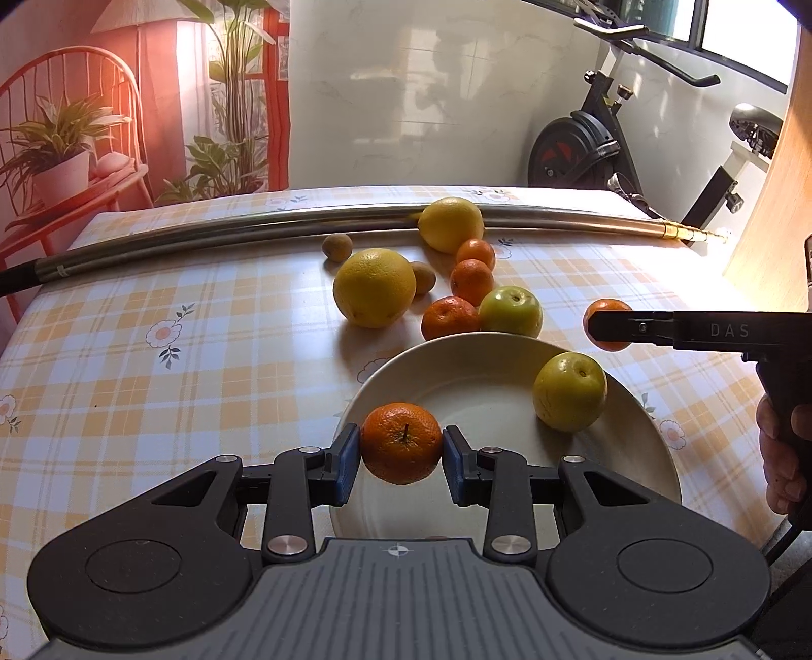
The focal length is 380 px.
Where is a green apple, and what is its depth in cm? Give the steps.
Location: (511, 310)
Edge pixels: (479, 305), (542, 314)
Apparent span = √((542 - 479)² + (314 - 305)²) = 64 px
Actual span ≈ 4.5 cm
Distance = focal length · actual span / apparent span = 380 · 4.5 / 64 = 26.7 cm
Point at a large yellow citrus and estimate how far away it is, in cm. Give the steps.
Location: (373, 285)
Edge pixels: (350, 321), (397, 253)
Apparent span = √((397 - 350)² + (321 - 253)²) = 83 px
Actual span ≈ 5.8 cm
Distance = focal length · actual span / apparent span = 380 · 5.8 / 83 = 26.6 cm
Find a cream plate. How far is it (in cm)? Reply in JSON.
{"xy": [472, 381], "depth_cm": 23.8}
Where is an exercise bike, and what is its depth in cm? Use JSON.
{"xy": [582, 150], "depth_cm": 109.3}
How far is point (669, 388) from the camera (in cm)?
25.7
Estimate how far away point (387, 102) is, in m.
1.211
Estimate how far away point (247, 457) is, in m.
0.194
